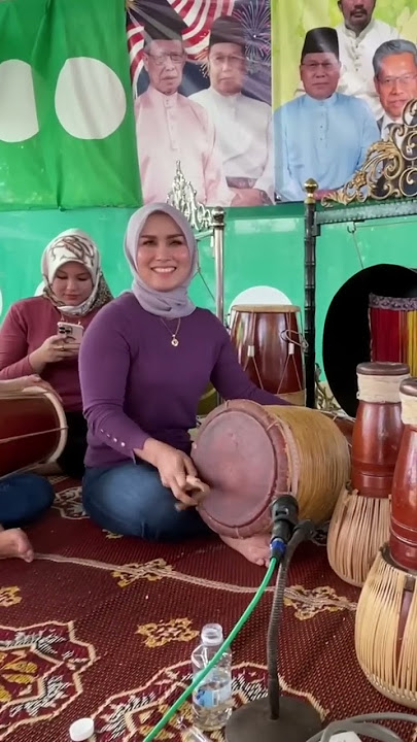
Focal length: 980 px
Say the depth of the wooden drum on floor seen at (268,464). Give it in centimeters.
217.0 cm
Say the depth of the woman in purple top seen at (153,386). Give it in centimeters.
251.8 cm
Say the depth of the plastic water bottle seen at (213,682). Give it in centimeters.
175.1 cm
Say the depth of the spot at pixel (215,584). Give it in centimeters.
216.1 cm
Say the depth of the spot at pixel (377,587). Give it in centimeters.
178.1 cm
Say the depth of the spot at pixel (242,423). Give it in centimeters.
223.3 cm
